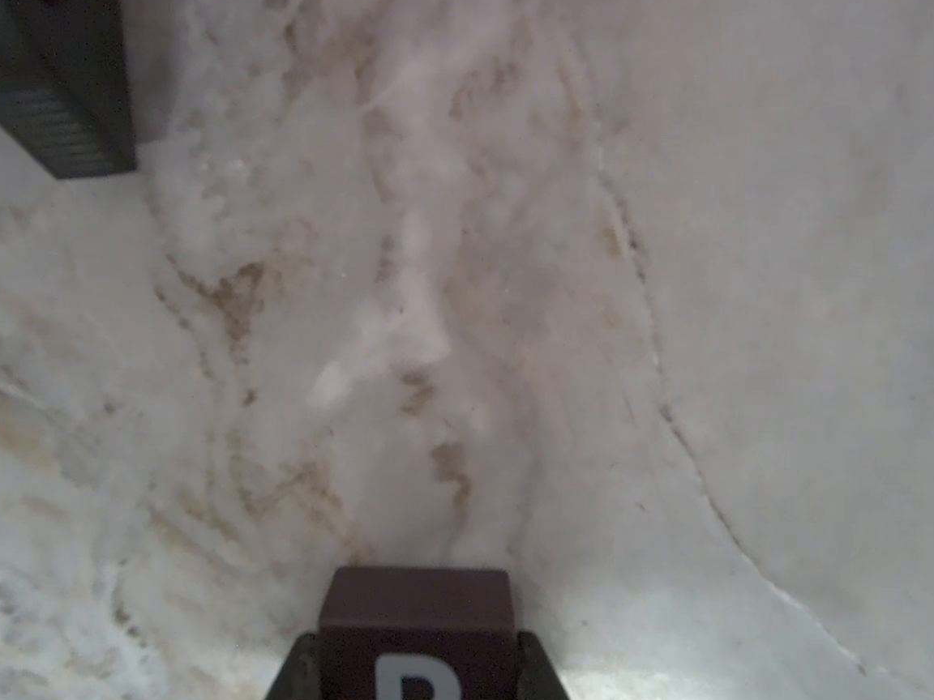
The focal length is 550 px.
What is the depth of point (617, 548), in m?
0.093
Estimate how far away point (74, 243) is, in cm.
9.1
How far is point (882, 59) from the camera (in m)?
0.079
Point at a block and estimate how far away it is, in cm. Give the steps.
Pixel: (420, 646)
Edges: (320, 675), (517, 681)
Size in pixels = √((517 − 320)² + (681 − 675)²) = 197 px
True size ≈ 2.9 cm
Depth = focal length × true size ÷ size in pixels = 550 × 2.9 ÷ 197 = 8.1 cm
